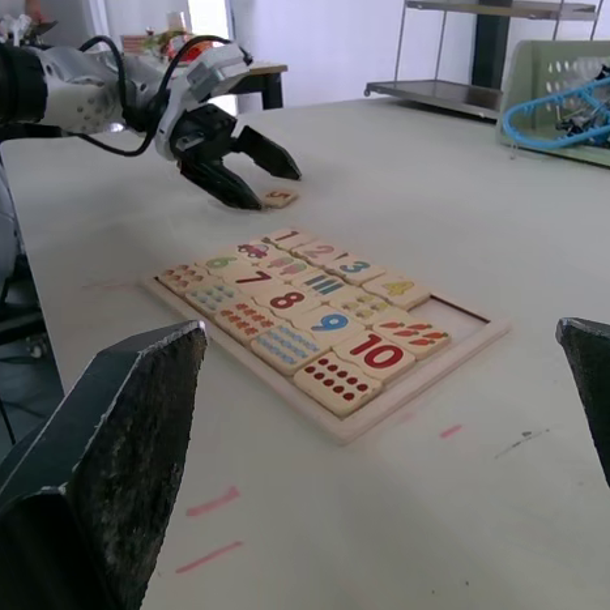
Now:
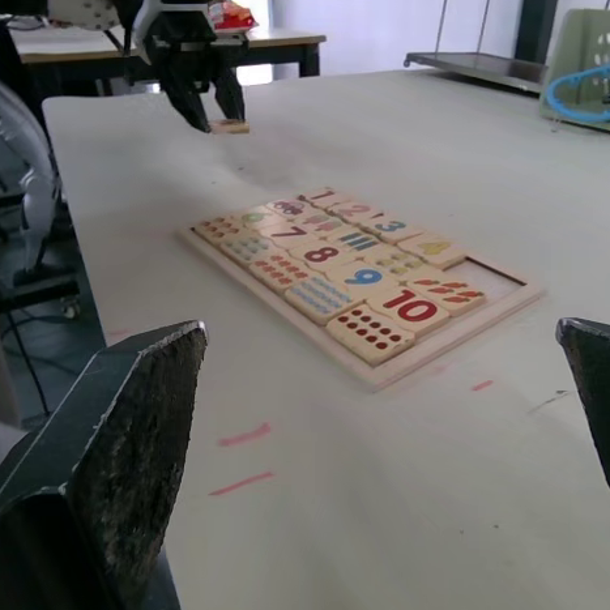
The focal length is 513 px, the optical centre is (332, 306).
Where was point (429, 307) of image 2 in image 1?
[395, 352]
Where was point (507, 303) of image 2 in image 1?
[472, 343]
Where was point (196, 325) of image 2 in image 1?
on the gripper
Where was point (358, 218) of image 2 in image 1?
[323, 260]
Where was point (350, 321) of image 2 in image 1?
[317, 372]
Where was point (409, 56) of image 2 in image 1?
[369, 86]
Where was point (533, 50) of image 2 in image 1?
[489, 75]
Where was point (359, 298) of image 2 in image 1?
[326, 346]
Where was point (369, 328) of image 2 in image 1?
[335, 378]
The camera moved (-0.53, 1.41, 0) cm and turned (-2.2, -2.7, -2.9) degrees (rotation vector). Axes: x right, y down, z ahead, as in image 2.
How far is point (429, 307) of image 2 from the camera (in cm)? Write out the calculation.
Same point in image 1: (395, 352)
Lens distortion: small
Corrected for the turn = (395, 352) rotated by (2.2, 2.7, 2.9) degrees = (418, 336)
Shift in y = 336 - 307 = 29 px
Pixels from centre = 336 - 306 = 30 px
Depth = (focal length × move down - pixels from centre × move ahead) / shift = (513 × 1.41 - 30 × 0) / 29 = (723.33 - 0) / 29 = 723.33 / 29 = 24.9 cm
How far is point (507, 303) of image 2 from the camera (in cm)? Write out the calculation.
Same point in image 1: (472, 343)
Lens distortion: small
Corrected for the turn = (472, 343) rotated by (2.2, 2.7, 2.9) degrees = (496, 331)
Shift in y = 331 - 303 = 28 px
Pixels from centre = 331 - 306 = 25 px
Depth = (focal length × move down - pixels from centre × move ahead) / shift = (513 × 1.41 - 25 × 0) / 28 = (723.33 - 0) / 28 = 723.33 / 28 = 25.8 cm
